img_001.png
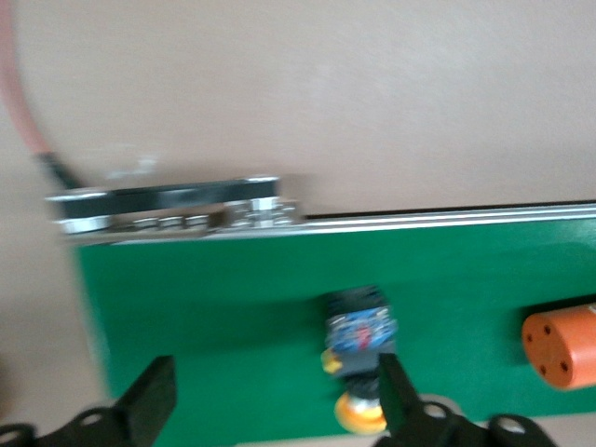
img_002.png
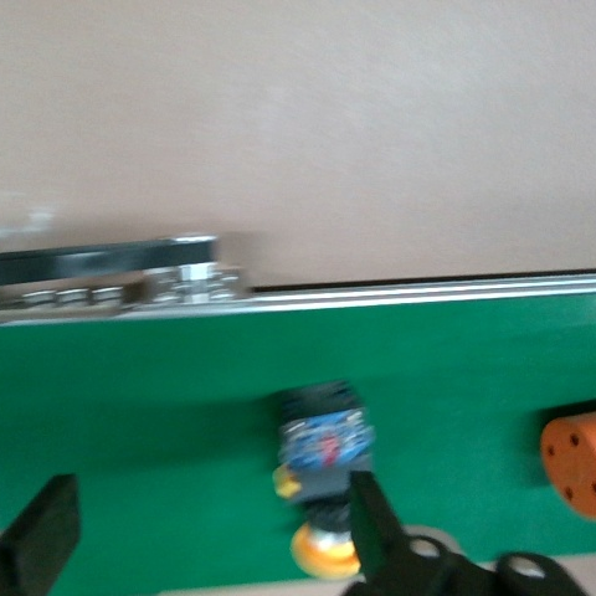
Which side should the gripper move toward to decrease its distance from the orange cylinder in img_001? right
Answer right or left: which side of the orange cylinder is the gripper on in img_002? left
